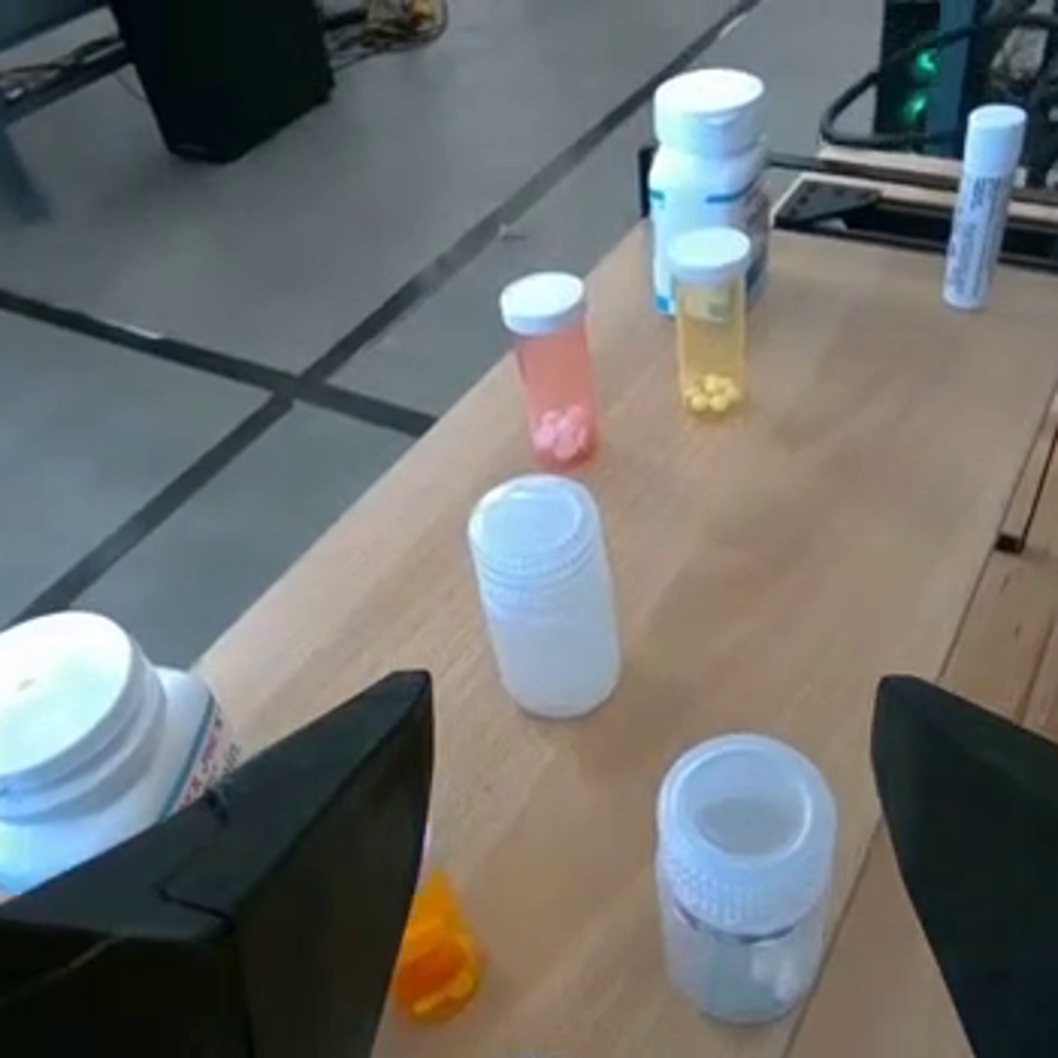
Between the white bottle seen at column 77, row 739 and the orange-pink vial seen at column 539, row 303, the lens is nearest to the white bottle.
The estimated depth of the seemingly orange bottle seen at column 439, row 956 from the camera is 21 cm.
